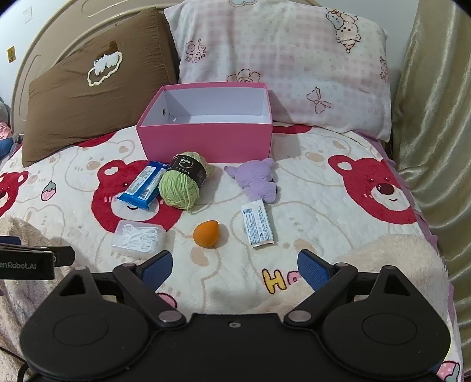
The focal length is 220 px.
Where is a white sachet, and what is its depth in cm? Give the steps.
Location: (258, 224)
Opposite edges: (244, 227), (268, 221)
Size in pixels = √((268 − 244)² + (227 − 221)²) = 25 px
Physical size ≈ 4.2 cm
Distance = focal length × physical size ÷ size in pixels = 220 × 4.2 ÷ 25 = 37.0 cm
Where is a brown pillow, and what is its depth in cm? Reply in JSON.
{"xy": [94, 96], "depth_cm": 50.7}
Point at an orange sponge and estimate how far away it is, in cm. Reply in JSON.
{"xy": [206, 233], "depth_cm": 35.1}
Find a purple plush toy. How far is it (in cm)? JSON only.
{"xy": [256, 179], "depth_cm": 42.3}
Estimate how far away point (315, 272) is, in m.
0.106
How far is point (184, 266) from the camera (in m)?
0.342
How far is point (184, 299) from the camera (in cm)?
30.6
